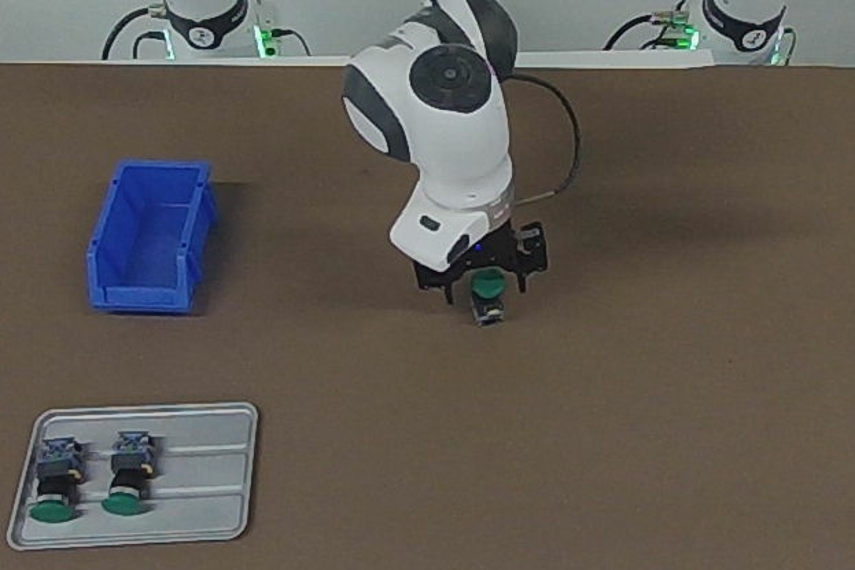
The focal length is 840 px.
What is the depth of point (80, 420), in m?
0.910
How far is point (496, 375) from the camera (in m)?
0.957
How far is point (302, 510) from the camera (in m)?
0.863
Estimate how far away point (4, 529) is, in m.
0.843
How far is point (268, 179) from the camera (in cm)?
111.0
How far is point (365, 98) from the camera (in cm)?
75.4
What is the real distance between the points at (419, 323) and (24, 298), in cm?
47.0
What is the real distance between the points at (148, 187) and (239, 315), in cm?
21.4
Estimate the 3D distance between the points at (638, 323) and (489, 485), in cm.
26.5
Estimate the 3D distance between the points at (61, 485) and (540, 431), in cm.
49.5
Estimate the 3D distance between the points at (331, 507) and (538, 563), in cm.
21.8
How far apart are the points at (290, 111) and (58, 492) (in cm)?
57.0
